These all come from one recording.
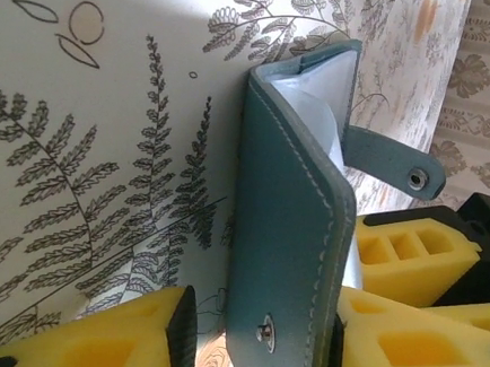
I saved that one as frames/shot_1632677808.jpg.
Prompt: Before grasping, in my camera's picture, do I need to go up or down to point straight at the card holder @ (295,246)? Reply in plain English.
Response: Up, in the camera frame.

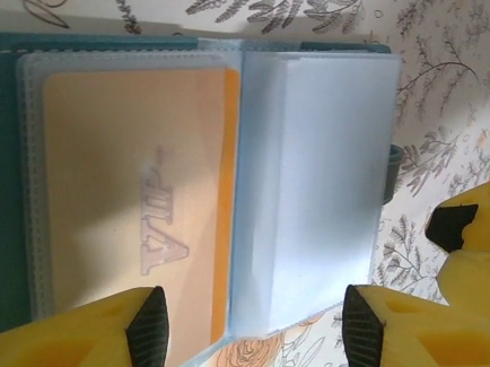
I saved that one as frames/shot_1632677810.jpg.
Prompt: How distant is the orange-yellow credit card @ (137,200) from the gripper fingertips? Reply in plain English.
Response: 3.6 centimetres from the fingertips.

